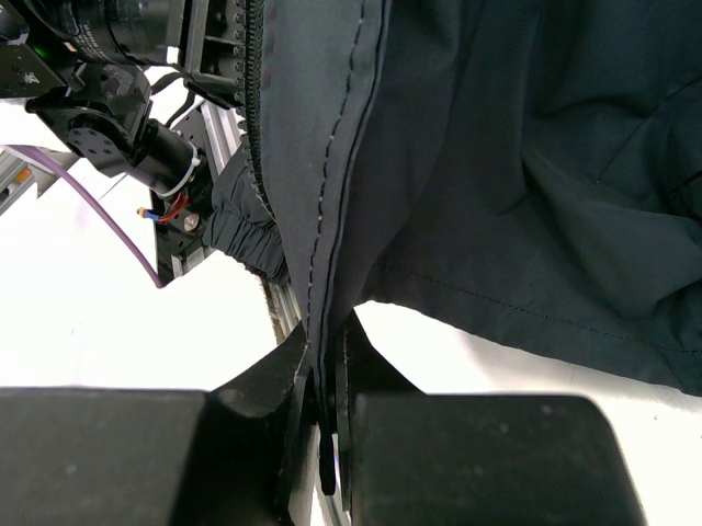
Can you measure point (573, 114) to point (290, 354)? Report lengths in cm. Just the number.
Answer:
20.8
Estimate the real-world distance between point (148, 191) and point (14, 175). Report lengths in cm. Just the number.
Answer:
48.7
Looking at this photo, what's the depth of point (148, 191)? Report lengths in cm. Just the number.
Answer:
51.3
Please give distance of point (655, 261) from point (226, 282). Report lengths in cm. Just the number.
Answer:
30.7
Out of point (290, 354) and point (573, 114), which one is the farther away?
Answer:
point (573, 114)
